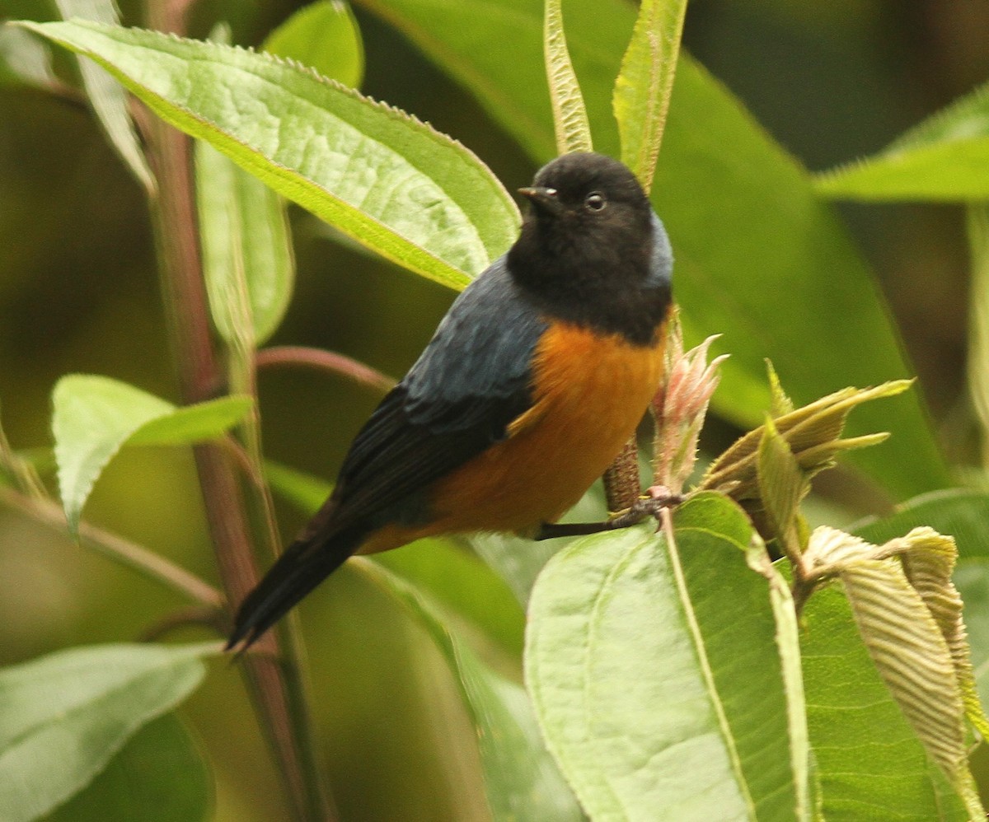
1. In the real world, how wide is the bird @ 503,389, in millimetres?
~51 mm
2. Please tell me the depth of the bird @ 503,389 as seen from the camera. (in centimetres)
~41.2 cm
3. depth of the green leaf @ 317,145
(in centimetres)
~32.6 cm
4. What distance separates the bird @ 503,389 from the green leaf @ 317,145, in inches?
~4.0 in
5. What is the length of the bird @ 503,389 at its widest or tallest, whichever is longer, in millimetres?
~141 mm
